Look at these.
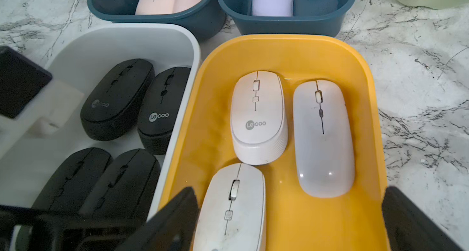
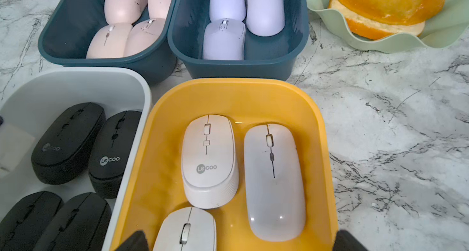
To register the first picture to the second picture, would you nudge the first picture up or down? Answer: Down.
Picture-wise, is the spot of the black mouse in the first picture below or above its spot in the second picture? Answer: Above.
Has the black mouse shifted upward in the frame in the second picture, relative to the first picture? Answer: No.
